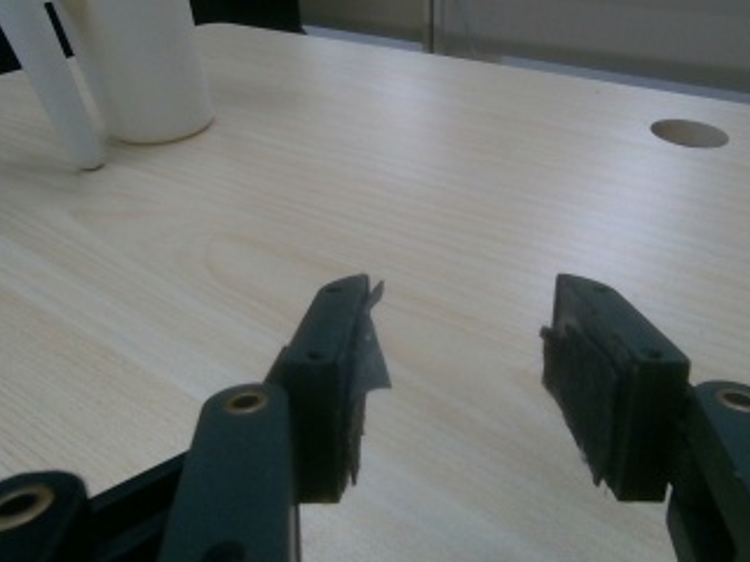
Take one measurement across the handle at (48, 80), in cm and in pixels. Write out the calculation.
True span ≈ 2.1 cm
Edge pixels: (34, 88), (70, 70)
Span in pixels = √((70 − 34)² + (88 − 70)²) = 40 px
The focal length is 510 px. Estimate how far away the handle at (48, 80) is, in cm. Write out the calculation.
Distance = focal length × true span ÷ span in pixels = 510 × 2.1 ÷ 40 = 26.8 cm
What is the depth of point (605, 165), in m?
0.307
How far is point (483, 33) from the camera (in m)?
1.595
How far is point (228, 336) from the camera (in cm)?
19.5
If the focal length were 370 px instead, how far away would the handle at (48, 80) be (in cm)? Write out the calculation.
Distance = focal length × true span ÷ span in pixels = 370 × 2.1 ÷ 40 = 19.4 cm
